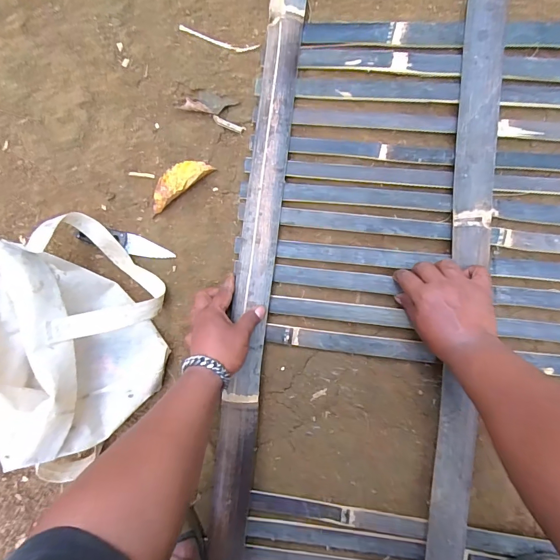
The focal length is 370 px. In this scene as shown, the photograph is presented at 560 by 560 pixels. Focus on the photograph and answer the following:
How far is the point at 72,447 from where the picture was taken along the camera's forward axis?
0.469 metres

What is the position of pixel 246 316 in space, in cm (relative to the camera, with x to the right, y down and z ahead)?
(-4.5, 4.9, 49.4)

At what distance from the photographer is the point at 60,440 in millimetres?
448

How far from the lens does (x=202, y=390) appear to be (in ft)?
1.287

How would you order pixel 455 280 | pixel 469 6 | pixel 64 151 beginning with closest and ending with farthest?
1. pixel 455 280
2. pixel 469 6
3. pixel 64 151

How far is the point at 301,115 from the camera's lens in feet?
1.777

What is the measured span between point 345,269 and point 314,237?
6.5 centimetres

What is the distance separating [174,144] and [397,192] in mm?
338

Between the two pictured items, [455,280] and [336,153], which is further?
[336,153]

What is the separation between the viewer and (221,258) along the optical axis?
1.808ft

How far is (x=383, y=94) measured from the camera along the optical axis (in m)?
0.526

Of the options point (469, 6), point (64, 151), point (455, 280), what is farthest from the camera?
point (64, 151)

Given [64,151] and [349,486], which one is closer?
[349,486]

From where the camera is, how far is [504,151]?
0.499 m

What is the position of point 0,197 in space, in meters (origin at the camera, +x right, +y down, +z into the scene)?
(-0.441, -0.130, 0.588)

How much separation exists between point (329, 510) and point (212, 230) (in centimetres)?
42.4

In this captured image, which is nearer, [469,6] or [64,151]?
[469,6]

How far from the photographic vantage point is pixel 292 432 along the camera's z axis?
1.719 ft

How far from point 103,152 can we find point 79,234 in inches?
5.18

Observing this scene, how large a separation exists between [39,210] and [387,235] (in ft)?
1.743

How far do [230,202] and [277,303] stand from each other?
16.7 centimetres

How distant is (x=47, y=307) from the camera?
1.465ft

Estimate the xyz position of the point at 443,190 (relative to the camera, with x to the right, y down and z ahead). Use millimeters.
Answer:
(224, -123, 512)
